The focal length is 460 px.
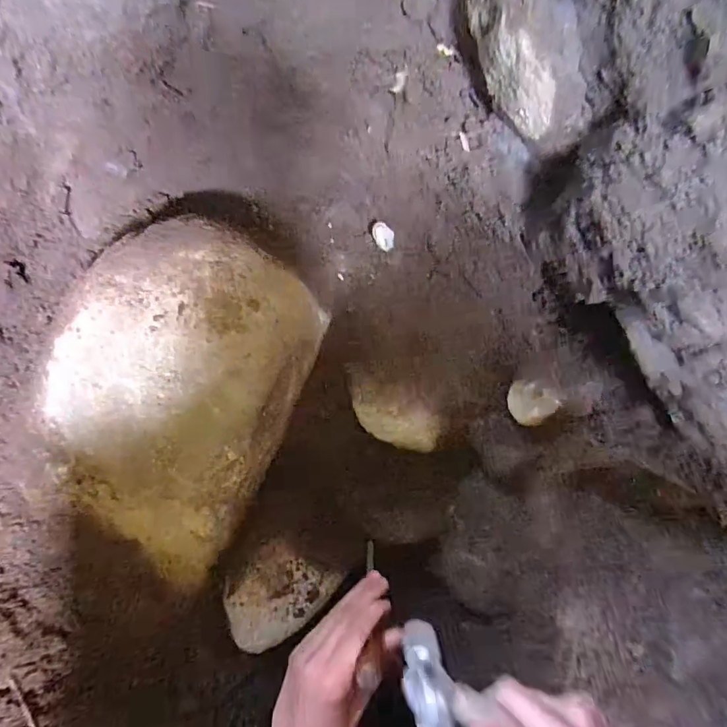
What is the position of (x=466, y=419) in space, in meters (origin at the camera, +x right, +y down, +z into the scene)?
(0.108, 0.059, 0.481)

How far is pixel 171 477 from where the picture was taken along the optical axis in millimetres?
394

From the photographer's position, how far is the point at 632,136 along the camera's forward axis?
0.30 metres

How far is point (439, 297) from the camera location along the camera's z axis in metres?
0.48

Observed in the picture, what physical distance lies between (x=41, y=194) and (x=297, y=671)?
0.46m

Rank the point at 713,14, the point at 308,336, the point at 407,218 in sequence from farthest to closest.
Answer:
the point at 407,218 → the point at 308,336 → the point at 713,14

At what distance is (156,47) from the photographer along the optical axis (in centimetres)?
36.4

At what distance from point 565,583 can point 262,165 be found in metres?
0.55

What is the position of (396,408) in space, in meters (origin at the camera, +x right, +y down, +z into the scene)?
(0.033, 0.044, 0.450)

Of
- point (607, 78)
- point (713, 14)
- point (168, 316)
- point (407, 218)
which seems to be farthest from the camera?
point (407, 218)

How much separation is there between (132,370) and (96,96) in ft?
0.74

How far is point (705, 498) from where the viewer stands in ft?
1.38

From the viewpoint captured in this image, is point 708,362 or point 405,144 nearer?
point 708,362

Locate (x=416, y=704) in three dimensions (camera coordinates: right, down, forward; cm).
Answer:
(3.4, 21.7, 29.1)

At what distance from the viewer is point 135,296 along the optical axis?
14.72 inches

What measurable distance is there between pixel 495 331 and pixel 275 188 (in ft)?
0.91

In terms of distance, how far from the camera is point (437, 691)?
29.4 centimetres

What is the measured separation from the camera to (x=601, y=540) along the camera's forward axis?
0.49 meters

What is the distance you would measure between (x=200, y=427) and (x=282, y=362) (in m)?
0.09

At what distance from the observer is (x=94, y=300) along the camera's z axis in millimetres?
381

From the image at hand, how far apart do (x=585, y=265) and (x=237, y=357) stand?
288 mm

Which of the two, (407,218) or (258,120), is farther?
(407,218)

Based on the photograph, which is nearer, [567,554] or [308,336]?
[308,336]
